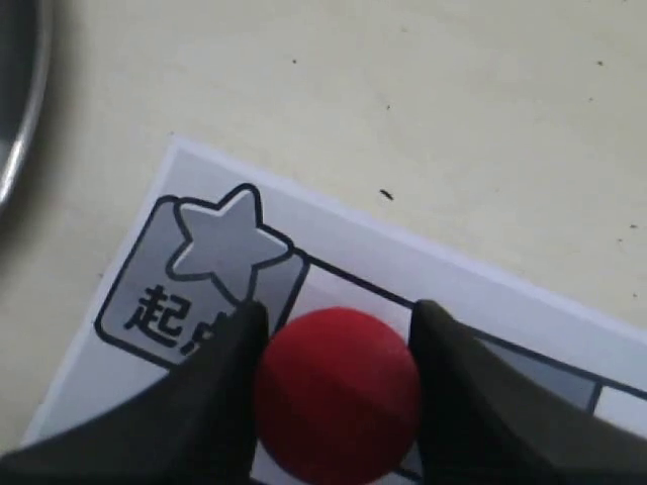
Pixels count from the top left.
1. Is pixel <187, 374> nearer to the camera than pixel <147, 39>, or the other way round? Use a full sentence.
In the comparison between pixel <147, 39> and pixel <187, 374>, the closer to the camera is pixel <187, 374>.
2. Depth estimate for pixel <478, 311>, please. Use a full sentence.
By my estimate, pixel <478, 311> is 15.4 cm from the camera.
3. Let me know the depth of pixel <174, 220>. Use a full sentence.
The image puts pixel <174, 220> at a depth of 16.1 cm.
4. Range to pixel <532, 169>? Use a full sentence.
In camera coordinates, pixel <532, 169> has a depth of 16.1 cm.
